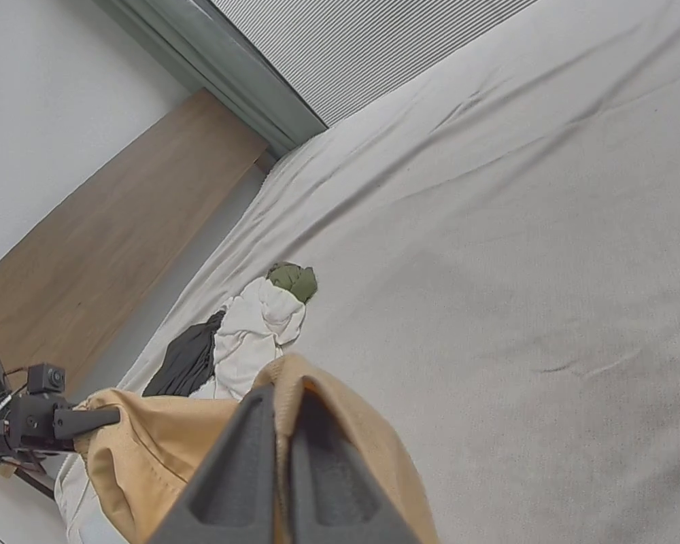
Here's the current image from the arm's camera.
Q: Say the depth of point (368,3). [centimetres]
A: around 98.5 centimetres
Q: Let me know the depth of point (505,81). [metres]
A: around 0.575 metres
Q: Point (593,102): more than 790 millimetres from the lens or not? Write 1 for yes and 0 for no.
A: 0
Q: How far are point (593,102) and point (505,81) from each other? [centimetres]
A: around 23.9 centimetres
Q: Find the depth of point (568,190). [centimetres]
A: around 34.3 centimetres
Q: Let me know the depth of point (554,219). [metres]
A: around 0.338 metres
